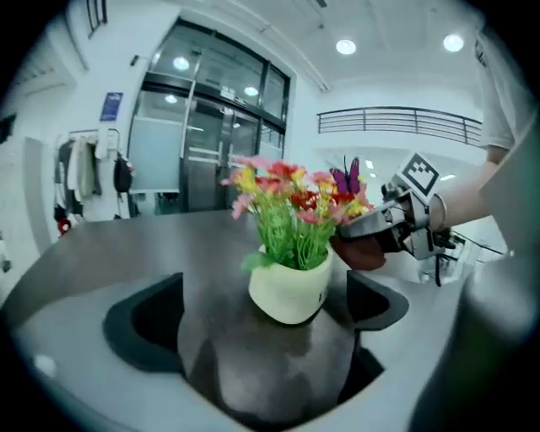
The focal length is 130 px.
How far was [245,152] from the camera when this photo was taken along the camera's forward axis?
107.63 inches

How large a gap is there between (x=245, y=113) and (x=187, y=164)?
1.72m

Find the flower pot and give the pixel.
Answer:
(290, 290)

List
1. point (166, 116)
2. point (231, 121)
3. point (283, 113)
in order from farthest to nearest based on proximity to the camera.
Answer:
1. point (283, 113)
2. point (231, 121)
3. point (166, 116)

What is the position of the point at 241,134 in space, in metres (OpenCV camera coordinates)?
(-0.613, -1.783, 2.551)

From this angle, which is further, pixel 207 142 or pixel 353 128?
pixel 353 128

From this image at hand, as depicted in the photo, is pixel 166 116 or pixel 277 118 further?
pixel 277 118

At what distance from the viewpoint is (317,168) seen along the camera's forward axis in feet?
14.70

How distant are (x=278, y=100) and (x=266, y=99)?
0.53 meters

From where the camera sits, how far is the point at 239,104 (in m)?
2.18

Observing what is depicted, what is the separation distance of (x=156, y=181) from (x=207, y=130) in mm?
1325

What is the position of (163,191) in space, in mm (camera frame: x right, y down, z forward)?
(-1843, -387, 1833)

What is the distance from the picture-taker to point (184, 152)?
1.88 meters

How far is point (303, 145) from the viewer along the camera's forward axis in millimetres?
3623

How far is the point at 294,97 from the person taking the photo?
9.556 feet

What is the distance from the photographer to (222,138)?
7.551ft

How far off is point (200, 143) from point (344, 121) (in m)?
4.22

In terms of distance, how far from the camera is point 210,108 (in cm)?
193.2
